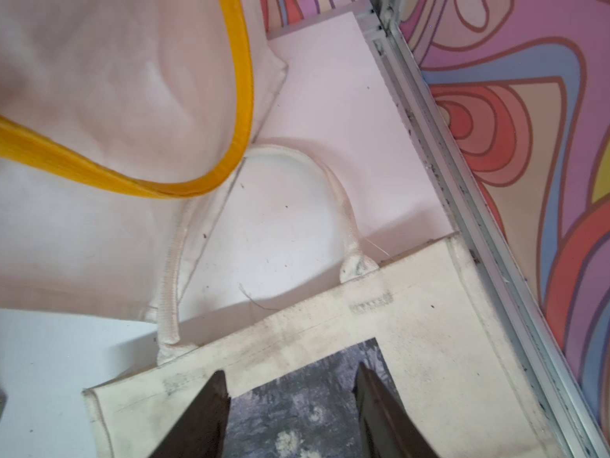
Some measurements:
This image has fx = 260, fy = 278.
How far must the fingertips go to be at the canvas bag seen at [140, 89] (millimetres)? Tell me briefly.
176 mm away.
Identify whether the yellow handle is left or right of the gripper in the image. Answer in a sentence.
I'm going with left.
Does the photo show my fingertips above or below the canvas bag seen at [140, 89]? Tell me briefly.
In the photo, the fingertips are below the canvas bag seen at [140, 89].
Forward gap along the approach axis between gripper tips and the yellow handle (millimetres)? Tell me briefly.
Around 43 mm to go.
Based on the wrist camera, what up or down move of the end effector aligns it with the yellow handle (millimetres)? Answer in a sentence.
Nudge it 74 mm up.
